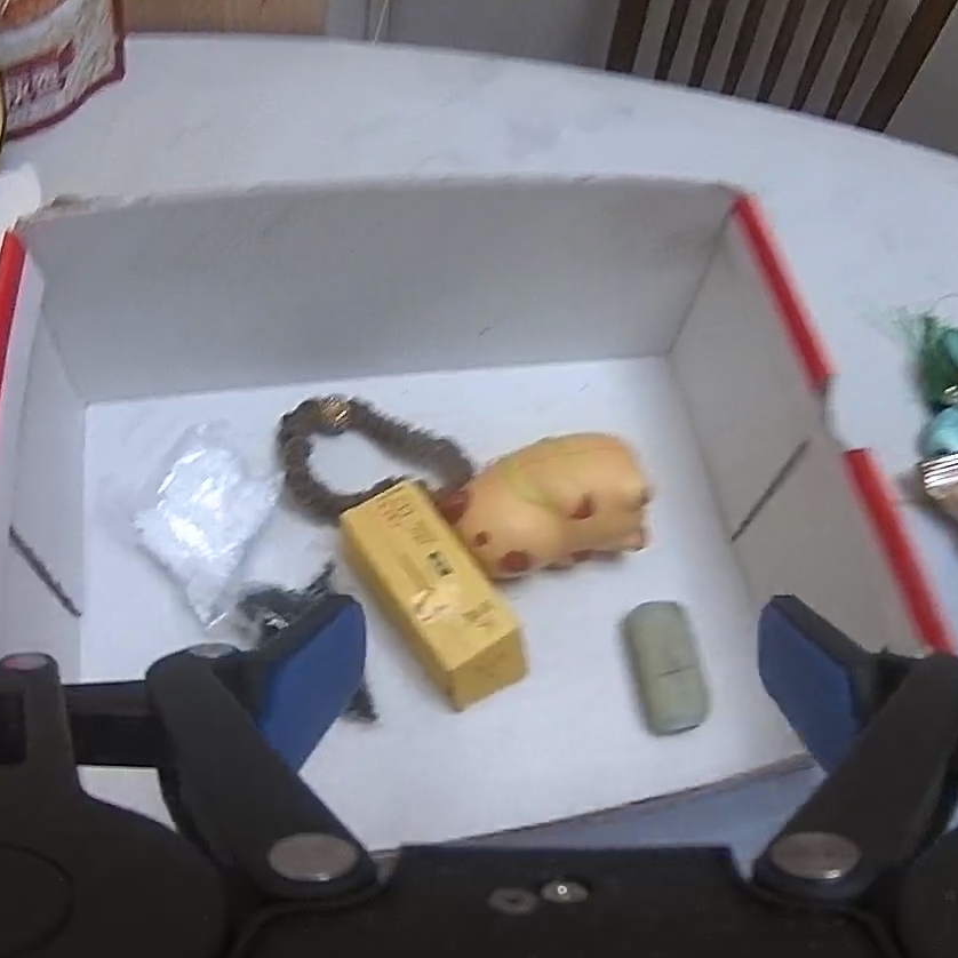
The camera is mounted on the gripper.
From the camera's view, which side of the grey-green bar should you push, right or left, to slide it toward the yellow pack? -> right
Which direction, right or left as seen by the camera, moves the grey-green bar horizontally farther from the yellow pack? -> right
